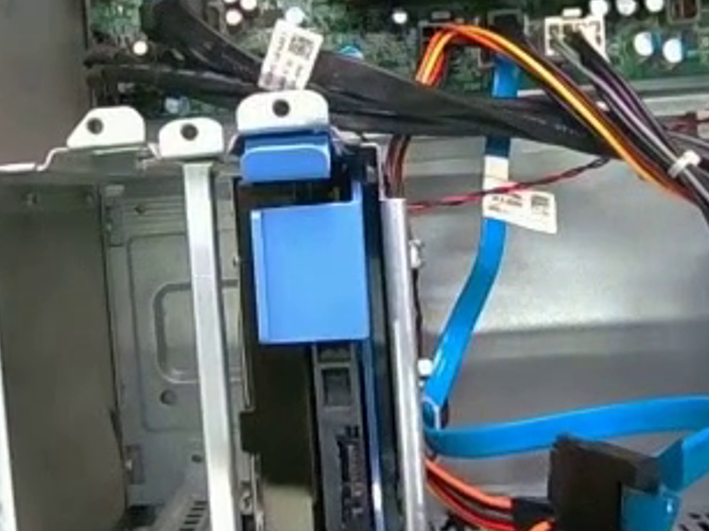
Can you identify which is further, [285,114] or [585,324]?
[585,324]

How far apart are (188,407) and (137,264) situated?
56 mm

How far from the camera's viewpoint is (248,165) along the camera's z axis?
6.68 inches

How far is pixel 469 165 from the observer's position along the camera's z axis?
331mm

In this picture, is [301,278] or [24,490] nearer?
[301,278]

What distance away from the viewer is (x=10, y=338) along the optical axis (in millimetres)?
228

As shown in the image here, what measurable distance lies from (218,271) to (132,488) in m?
0.183

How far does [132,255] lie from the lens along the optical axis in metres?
0.332

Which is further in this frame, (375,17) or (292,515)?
(375,17)

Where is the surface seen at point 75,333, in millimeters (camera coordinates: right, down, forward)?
(-89, 22, 288)

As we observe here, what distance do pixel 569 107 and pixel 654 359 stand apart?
0.119 meters

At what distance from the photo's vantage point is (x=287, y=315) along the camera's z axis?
0.177 m

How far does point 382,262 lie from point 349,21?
0.146 m

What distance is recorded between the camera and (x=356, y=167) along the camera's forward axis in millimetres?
184

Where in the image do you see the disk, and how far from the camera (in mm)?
[310,271], 176 mm

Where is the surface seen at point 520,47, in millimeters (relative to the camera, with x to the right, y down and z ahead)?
(48, -64, 267)

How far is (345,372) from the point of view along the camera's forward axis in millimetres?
183

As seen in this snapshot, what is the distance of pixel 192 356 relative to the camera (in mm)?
335
